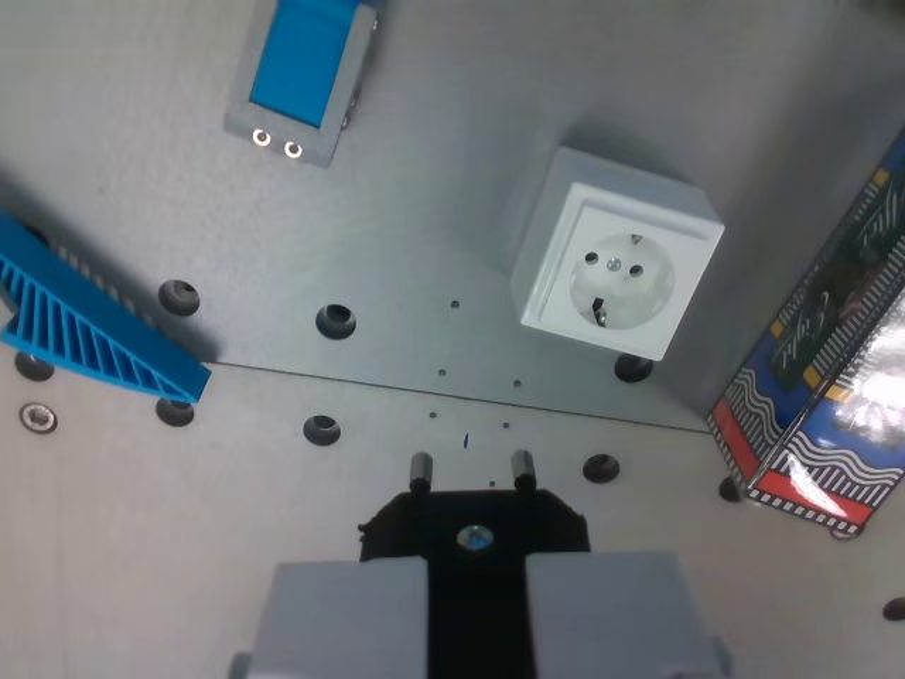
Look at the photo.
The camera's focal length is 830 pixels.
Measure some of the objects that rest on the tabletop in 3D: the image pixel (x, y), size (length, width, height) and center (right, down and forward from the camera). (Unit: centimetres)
white power socket: [612, 255]; [6.3, 6.2, 5.1]; [6.2, -3.7, 33.8] cm

